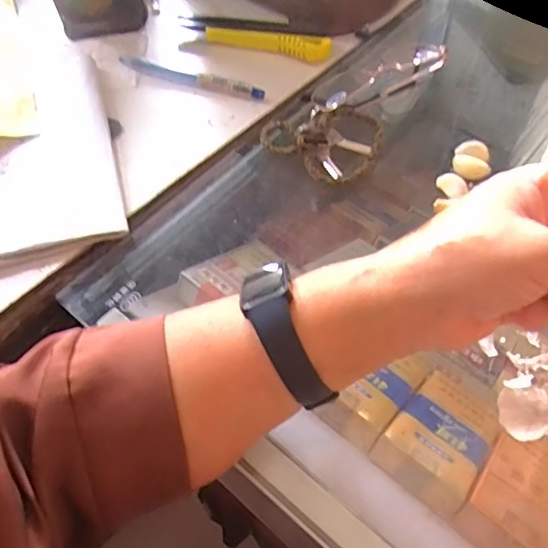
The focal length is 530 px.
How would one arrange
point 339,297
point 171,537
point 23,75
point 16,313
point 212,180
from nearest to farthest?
1. point 339,297
2. point 16,313
3. point 212,180
4. point 23,75
5. point 171,537

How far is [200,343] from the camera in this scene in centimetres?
24.1

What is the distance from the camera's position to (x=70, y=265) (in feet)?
1.147

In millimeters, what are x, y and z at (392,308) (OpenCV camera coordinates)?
(51, 15, 228)

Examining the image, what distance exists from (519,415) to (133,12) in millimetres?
457

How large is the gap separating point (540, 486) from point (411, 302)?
164 mm

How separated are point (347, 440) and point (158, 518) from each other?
34.02 inches

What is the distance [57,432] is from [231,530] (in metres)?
0.925

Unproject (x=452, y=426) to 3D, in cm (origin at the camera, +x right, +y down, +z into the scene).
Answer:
(10.9, 9.3, 32.1)

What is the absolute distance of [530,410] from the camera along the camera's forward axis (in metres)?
0.281

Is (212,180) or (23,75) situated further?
(23,75)

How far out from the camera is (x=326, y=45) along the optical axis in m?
0.448

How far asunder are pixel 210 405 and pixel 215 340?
0.030 meters

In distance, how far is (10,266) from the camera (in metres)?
0.344

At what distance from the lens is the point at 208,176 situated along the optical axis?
389mm

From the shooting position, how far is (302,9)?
0.468 meters

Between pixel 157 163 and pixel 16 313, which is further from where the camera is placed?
pixel 157 163

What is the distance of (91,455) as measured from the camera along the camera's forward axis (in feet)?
0.771

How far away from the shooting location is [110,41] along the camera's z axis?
48.3 centimetres

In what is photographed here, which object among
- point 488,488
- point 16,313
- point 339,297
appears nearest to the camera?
point 339,297

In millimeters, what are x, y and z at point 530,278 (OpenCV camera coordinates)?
(105, 2, 215)

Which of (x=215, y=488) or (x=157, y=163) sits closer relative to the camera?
(x=157, y=163)

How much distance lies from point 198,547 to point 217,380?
936 mm
